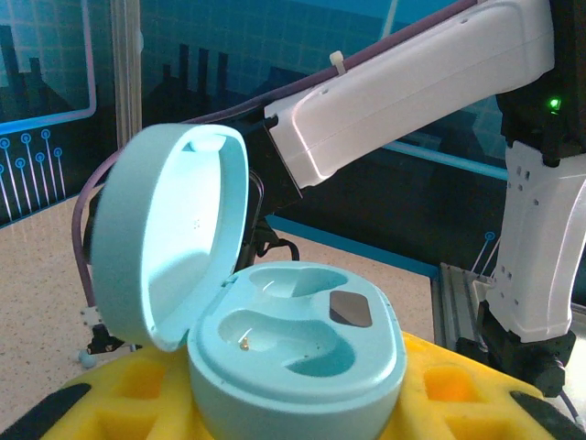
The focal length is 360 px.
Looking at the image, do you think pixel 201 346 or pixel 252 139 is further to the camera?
pixel 252 139

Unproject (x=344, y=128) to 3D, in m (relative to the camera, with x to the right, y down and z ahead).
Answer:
(0.034, -0.059, 0.231)

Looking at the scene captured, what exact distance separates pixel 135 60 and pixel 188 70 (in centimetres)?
11.6

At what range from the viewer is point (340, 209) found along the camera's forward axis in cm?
73.9

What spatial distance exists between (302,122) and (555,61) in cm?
16.2

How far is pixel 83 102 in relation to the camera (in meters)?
0.69

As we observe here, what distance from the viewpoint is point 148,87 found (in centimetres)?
75.9

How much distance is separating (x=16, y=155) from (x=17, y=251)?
173mm

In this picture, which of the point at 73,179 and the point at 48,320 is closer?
the point at 48,320

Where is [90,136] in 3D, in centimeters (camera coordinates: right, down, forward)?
(-41.5, -17.0, 72.4)

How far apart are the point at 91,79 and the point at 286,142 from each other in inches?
25.29

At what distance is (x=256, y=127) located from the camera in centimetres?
22.1

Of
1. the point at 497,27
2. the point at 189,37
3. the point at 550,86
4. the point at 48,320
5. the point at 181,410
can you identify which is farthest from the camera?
the point at 189,37

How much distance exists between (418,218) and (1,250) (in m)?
0.70

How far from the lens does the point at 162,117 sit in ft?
2.56

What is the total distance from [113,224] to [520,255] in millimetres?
348

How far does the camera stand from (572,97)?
8.61 inches

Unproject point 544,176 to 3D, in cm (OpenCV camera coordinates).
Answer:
(19.1, -3.3, 26.8)

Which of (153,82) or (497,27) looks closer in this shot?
(497,27)

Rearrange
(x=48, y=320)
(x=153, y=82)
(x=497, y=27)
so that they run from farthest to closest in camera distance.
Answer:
(x=153, y=82) → (x=48, y=320) → (x=497, y=27)

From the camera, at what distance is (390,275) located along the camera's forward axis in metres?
0.65

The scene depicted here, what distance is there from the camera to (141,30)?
711 millimetres

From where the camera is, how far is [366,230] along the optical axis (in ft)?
2.42
